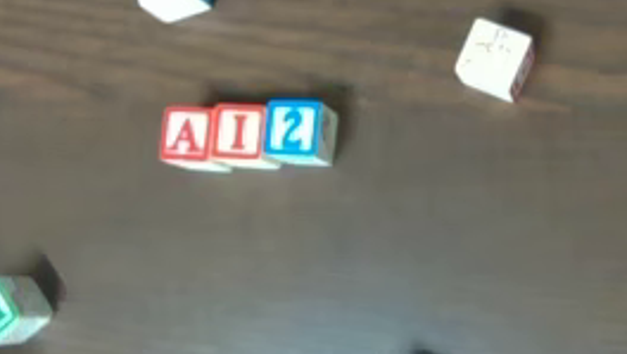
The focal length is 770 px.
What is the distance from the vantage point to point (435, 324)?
0.403 m

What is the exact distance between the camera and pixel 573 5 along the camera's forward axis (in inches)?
15.85

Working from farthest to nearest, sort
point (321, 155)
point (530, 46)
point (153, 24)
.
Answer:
point (153, 24) > point (321, 155) > point (530, 46)

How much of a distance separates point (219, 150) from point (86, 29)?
0.454 ft

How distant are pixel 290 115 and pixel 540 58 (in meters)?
0.136

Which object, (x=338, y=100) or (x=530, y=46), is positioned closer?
(x=530, y=46)

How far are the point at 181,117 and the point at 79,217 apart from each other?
0.332 ft

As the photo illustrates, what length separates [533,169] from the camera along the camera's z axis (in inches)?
15.63

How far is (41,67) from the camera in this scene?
0.514m

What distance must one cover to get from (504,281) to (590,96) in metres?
0.107

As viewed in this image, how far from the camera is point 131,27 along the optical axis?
49.5 cm

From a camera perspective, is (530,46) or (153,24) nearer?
(530,46)

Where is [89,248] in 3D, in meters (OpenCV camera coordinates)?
(-0.131, 0.044, 0.484)

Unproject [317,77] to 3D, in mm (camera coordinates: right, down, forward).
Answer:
(4, -56, 448)

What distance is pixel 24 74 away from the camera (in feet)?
1.698

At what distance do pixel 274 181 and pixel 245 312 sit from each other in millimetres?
76

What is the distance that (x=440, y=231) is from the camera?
0.410 metres

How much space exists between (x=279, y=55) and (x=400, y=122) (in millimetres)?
83

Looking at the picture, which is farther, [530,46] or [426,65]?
[426,65]

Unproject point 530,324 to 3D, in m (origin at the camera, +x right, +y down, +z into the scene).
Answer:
(0.113, 0.076, 0.385)

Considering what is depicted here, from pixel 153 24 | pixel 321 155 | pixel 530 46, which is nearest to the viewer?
pixel 530 46

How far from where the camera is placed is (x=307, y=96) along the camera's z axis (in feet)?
1.471

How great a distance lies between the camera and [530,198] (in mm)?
395
